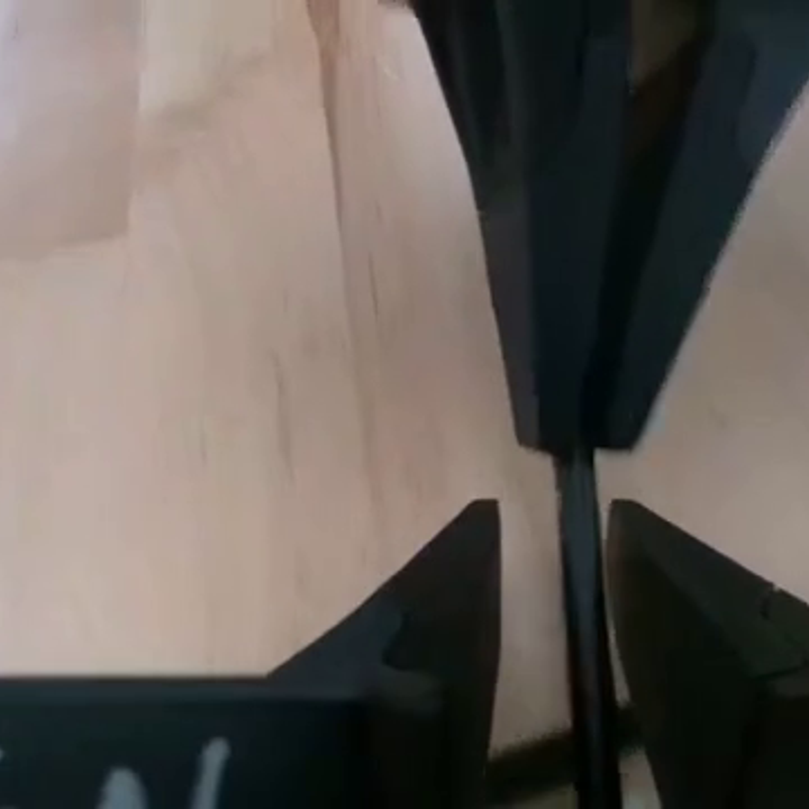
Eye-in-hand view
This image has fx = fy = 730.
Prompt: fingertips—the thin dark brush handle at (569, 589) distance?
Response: The gap is 0.009 m.

